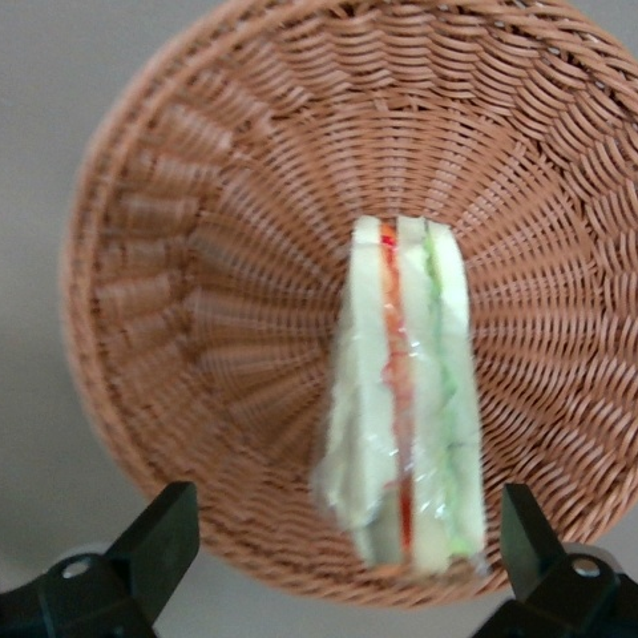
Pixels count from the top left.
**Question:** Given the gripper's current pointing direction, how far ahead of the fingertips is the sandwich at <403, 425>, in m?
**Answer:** 0.018

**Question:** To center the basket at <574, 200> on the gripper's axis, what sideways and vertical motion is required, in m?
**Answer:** 0.104 right, 0.098 up

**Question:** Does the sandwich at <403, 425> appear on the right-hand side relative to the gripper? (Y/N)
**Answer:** Y

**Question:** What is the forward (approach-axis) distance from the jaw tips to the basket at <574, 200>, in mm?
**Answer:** 110

